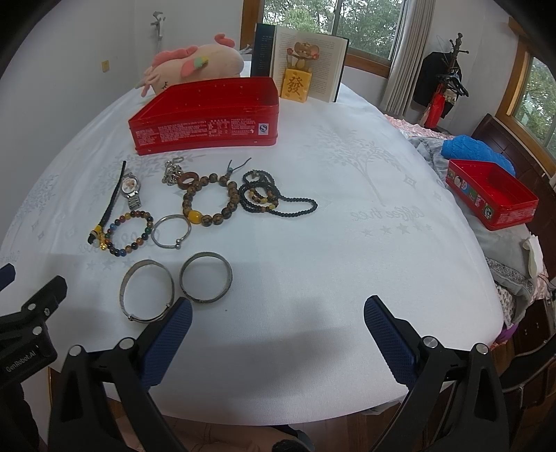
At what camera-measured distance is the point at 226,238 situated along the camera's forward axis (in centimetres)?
20.6

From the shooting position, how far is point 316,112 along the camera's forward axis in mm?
430

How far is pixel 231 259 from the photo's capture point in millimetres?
193

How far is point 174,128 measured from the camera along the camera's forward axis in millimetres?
267

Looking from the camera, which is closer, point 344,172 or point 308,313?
point 308,313

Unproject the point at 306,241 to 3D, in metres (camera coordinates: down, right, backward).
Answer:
(0.004, 0.029, -0.211)

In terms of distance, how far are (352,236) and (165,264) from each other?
0.193 m

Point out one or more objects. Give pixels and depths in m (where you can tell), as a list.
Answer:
- yellow figurine block (295,85): 0.448 m
- blue cloth (476,149)
- open red tin (208,115): 0.260 m
- wristwatch (131,187): 0.234 m
- multicoloured bead bracelet (130,233)
- open book (325,65): 0.411 m

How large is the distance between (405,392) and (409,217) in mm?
214

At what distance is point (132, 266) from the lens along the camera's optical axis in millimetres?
177

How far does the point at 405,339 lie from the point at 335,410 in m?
0.107

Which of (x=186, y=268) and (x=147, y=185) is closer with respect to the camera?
(x=186, y=268)

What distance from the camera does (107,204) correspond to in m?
0.225

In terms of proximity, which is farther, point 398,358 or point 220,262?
point 220,262

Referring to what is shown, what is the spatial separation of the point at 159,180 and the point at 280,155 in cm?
17.8

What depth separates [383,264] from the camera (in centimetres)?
20.0

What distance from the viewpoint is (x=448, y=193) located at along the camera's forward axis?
30.2 cm

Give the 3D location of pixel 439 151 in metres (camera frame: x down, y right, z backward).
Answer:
(-0.334, 0.630, -0.599)
